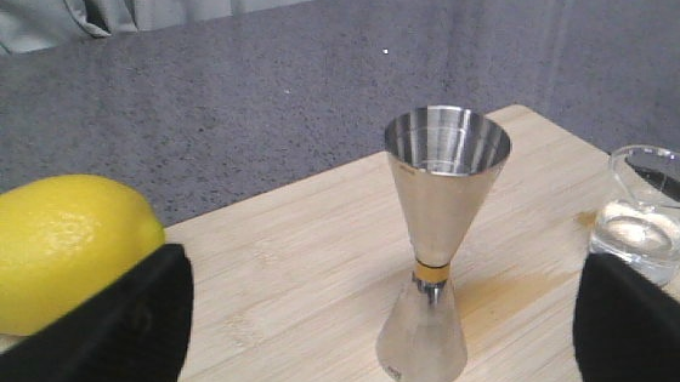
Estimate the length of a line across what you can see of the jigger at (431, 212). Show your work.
Actual size ≈ 12.4 cm
Edges: (397, 381), (454, 107)
Size in the image = √((454 − 397)² + (381 − 107)²) = 280 px
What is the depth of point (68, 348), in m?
0.08
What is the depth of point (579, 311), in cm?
11.6
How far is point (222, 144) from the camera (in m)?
0.44
